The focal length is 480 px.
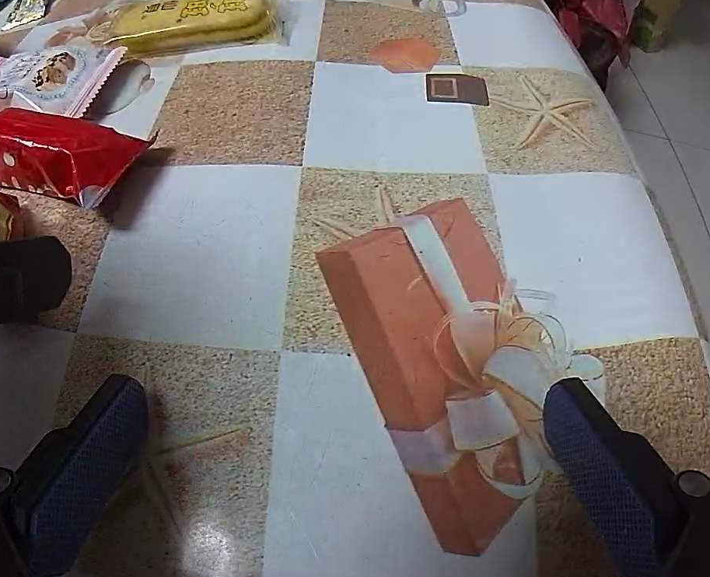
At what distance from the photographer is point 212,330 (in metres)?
0.12

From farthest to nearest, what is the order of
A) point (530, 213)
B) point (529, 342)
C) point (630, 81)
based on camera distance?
point (630, 81) > point (530, 213) > point (529, 342)

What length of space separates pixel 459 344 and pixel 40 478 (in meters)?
0.10

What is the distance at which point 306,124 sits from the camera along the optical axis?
0.547 ft

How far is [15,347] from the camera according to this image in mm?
117

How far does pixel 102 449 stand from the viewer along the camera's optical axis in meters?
0.08

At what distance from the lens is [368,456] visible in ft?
0.36

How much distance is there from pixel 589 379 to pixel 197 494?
10.4cm

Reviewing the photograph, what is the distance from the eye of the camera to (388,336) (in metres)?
0.13

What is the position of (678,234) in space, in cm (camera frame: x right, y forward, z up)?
(70.6, 87.1, 10.1)

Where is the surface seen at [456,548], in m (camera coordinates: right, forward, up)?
(0.023, 0.098, -0.060)

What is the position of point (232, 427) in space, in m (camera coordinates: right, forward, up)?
(-0.030, 0.112, -0.034)

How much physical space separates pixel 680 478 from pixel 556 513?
0.04 m

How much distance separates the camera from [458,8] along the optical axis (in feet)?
0.71

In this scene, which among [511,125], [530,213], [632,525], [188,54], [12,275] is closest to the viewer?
[632,525]

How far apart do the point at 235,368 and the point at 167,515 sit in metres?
0.04

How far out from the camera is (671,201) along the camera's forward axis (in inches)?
36.06

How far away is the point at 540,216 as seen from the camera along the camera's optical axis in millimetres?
147

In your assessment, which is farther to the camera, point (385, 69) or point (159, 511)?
point (385, 69)

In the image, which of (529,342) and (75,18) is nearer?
(529,342)

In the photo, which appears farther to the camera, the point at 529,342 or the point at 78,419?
the point at 529,342

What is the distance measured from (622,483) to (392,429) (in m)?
0.06

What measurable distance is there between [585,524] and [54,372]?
14.5cm
